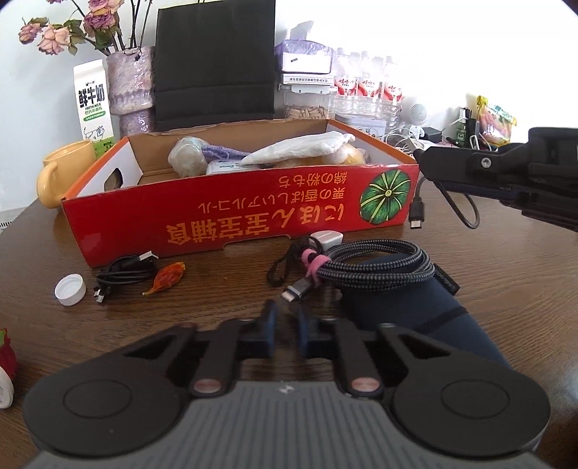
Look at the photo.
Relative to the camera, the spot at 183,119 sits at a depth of 0.495 metres.
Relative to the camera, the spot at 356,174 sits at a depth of 0.218 metres.
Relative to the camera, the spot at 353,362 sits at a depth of 0.069 metres.
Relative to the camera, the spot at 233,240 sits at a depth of 0.224 metres.
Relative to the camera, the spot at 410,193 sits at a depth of 0.251 metres.
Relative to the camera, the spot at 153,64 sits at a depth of 0.436 metres.
